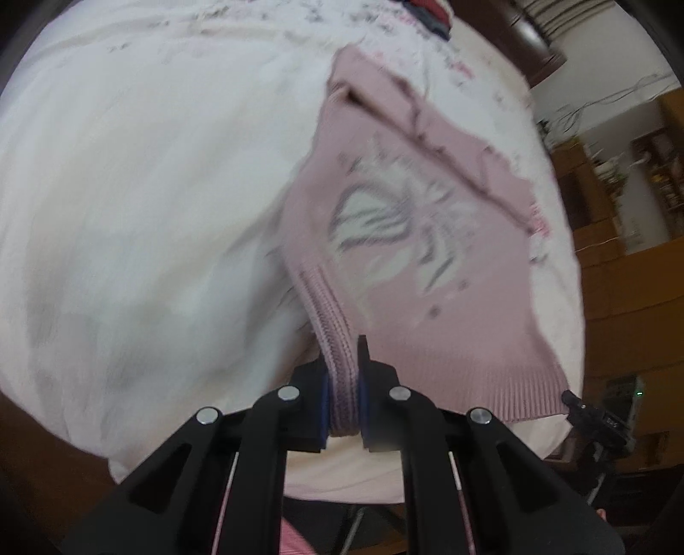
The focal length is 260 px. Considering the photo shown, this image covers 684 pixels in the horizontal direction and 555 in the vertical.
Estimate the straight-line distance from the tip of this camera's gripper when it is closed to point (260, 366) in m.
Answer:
0.07

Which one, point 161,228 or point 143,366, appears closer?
point 143,366

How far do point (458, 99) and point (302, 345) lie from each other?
670 millimetres

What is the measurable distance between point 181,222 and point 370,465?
250 mm

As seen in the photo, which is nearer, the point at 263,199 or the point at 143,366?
the point at 143,366

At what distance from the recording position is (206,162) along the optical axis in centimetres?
17.0

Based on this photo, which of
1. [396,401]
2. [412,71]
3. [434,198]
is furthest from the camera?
[412,71]

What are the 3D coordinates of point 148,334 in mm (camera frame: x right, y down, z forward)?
(-123, 34, 129)

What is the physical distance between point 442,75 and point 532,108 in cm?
114.1

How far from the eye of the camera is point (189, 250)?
0.15 m

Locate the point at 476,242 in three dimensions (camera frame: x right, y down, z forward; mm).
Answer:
(185, -52, 330)

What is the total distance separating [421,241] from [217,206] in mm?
199

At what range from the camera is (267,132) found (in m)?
0.21

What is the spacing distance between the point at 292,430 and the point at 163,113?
0.834 feet

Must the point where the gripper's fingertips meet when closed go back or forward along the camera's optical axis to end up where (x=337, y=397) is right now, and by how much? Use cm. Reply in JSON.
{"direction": "back", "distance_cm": 4.1}

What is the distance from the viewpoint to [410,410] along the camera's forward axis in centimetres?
6.6

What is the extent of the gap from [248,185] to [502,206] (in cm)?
44.0

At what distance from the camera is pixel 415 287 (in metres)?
0.24

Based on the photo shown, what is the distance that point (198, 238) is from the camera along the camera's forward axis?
158 millimetres

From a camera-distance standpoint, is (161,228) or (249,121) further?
(249,121)

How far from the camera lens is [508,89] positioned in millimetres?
852

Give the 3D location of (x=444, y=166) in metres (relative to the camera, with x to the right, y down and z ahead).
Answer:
(0.153, -0.173, 0.351)

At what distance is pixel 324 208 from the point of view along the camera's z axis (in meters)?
0.21

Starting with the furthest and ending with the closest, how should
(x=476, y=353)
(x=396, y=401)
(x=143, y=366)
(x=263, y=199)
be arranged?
(x=476, y=353) > (x=263, y=199) > (x=143, y=366) > (x=396, y=401)

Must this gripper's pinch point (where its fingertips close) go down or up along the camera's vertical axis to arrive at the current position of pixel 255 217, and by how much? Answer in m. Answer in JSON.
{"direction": "up", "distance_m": 0.081}

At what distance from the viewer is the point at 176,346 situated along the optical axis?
138 millimetres

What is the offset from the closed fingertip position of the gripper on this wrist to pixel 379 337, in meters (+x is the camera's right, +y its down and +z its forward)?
(0.029, 0.011, 0.074)
